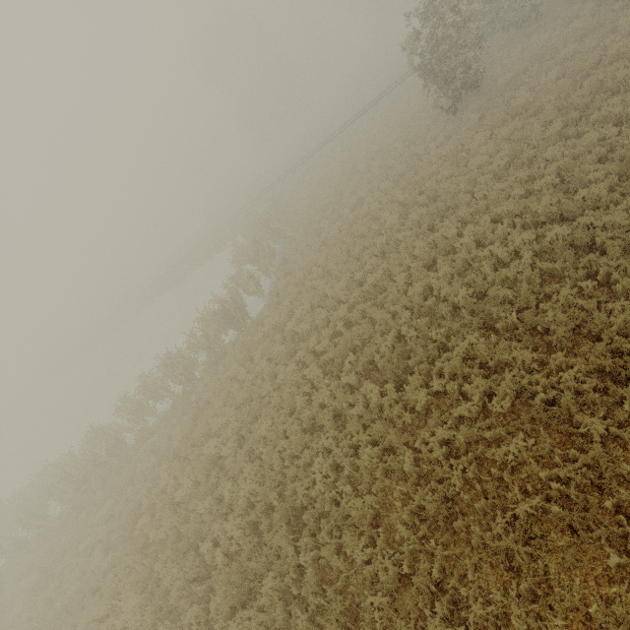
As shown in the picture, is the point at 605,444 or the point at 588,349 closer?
the point at 605,444

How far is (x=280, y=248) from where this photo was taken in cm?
2238

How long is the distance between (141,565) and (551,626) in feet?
34.8

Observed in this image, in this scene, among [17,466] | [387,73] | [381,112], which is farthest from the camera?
[387,73]

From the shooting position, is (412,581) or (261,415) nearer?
(412,581)

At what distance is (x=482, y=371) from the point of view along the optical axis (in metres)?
7.36

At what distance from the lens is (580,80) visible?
11.8 meters

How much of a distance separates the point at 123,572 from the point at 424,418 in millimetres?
10760

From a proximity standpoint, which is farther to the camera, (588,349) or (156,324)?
(156,324)

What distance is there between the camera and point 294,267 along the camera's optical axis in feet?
58.0

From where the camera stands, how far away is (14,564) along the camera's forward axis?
15461 millimetres

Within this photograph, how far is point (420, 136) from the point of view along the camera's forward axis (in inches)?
720

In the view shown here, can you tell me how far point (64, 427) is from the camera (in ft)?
97.5

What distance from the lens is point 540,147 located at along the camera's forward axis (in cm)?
1077

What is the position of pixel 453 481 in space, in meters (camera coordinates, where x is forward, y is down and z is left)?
(6.44, 3.41, -2.83)

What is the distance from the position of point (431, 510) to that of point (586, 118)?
1370cm

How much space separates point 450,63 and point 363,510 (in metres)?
19.1

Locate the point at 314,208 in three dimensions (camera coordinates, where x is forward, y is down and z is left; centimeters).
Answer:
(2111, -716, 3)

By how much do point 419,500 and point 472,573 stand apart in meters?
1.33

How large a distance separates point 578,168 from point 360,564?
1155 cm

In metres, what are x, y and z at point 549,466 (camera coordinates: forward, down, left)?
(5.66, 2.72, -4.22)

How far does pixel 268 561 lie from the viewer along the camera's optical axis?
25.7 feet

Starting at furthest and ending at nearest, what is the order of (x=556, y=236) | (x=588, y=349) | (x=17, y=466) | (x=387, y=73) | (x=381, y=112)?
1. (x=387, y=73)
2. (x=17, y=466)
3. (x=381, y=112)
4. (x=556, y=236)
5. (x=588, y=349)
